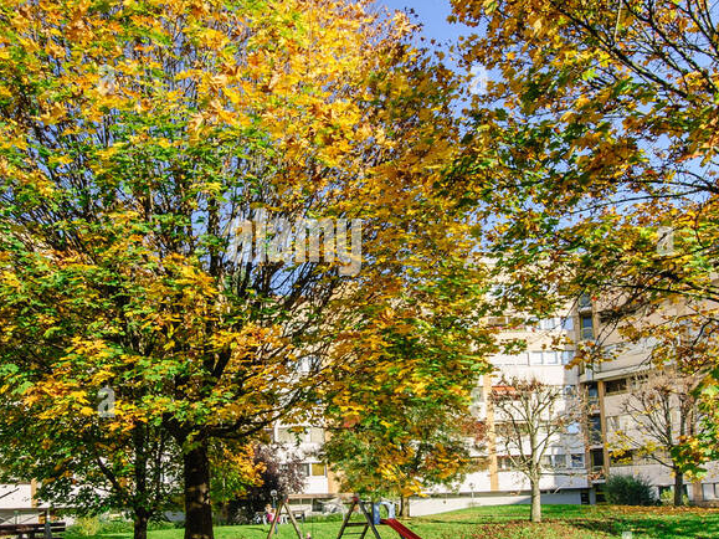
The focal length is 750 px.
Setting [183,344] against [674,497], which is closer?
[183,344]

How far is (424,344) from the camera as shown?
1239 centimetres

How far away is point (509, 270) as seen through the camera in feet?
35.2

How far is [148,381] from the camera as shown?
1141cm

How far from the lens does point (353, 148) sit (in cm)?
1306

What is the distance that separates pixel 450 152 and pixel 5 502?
1455 inches

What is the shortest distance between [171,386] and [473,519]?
24832 mm

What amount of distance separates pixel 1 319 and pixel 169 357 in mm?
3218

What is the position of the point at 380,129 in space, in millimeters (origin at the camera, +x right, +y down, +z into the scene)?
(310, -2401, 13230)

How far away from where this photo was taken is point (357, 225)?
40.9 ft

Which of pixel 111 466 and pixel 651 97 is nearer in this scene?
pixel 651 97

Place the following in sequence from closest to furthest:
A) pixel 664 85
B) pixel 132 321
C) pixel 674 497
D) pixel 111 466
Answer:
pixel 664 85 → pixel 132 321 → pixel 111 466 → pixel 674 497

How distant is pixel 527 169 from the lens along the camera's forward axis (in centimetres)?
974

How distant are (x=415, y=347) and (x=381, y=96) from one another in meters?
4.13

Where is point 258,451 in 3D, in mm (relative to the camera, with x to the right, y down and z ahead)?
(-4993, 8885, 35843)

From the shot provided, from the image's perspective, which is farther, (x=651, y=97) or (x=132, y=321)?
(x=132, y=321)

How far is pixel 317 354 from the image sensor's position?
13062mm

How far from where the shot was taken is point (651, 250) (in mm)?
9912

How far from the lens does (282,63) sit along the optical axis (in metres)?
12.6

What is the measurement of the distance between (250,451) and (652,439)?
29143mm

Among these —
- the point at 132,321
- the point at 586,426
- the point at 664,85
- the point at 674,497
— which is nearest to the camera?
the point at 664,85

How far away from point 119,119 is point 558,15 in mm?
6448

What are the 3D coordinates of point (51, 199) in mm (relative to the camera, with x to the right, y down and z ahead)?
(-4974, -1116, 11713)
